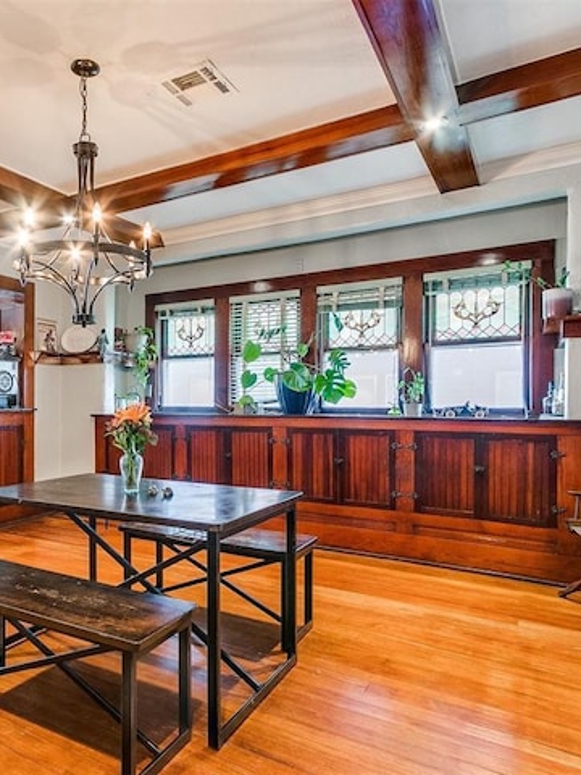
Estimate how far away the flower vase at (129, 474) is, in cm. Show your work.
Opposite edges: (130, 452), (133, 495)
Actual size ≈ 20.9 cm
Size in pixels = √((133 - 130)² + (495 - 452)²) = 43 px
Focal length ≈ 540 px
Distance from the camera = focal length × actual size / size in pixels = 540 × 20.9 / 43 = 262.5 cm
